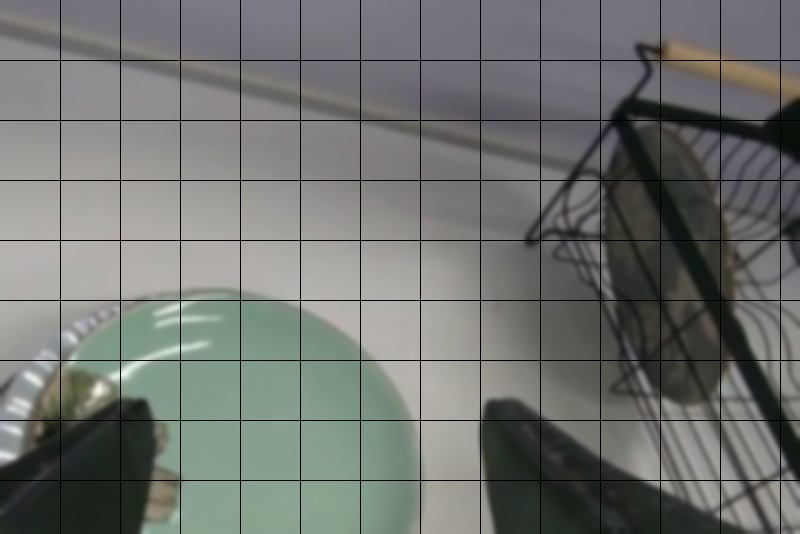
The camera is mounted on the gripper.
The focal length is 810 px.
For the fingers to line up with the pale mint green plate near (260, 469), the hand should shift 0.04 m left.
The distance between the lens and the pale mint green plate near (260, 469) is 0.42 m.
